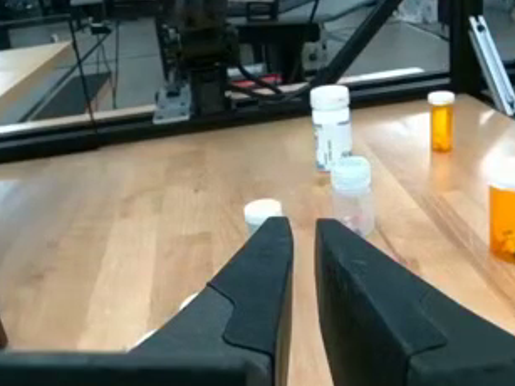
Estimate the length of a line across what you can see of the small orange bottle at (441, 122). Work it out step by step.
Real size: about 6.6 cm
Edges: (441, 91), (441, 151)
Size in the image = 151 - 91 = 60 px
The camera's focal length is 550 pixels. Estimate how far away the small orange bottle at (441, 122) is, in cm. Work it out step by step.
Depth = focal length * real size / size in the image = 550 * 6.6 / 60 = 60.5 cm
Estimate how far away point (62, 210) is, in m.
0.564
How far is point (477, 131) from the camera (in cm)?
62.8
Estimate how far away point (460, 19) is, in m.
0.732
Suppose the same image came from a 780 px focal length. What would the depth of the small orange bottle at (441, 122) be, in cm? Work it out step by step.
Depth = focal length * real size / size in the image = 780 * 6.6 / 60 = 85.8 cm
